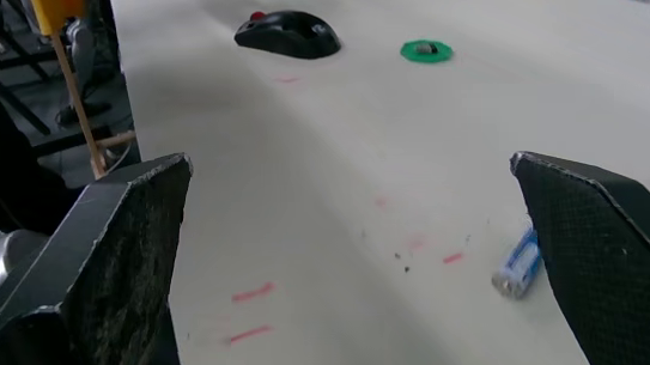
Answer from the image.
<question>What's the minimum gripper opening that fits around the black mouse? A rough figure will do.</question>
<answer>0.04m</answer>
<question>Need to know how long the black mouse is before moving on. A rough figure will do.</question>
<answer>0.10m</answer>
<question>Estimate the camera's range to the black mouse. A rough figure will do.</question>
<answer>0.44m</answer>
